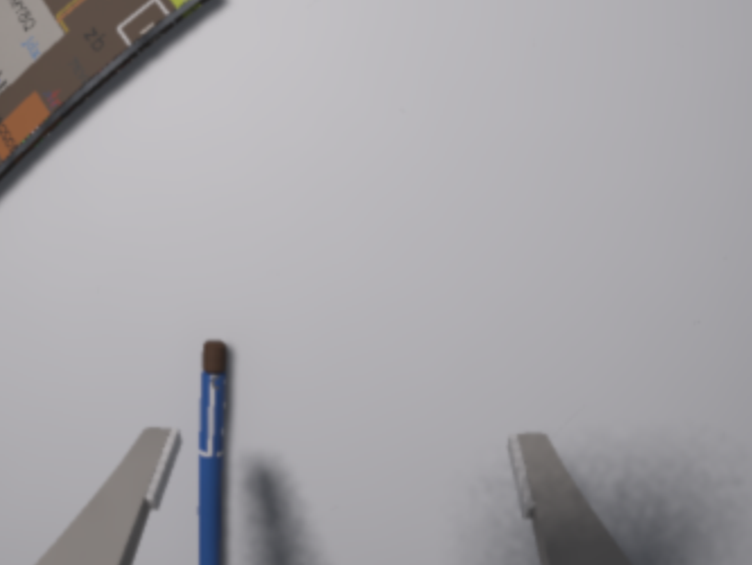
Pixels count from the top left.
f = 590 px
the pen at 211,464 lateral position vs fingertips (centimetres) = left 4.1
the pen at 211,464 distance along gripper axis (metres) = 0.022
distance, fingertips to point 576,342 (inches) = 3.4
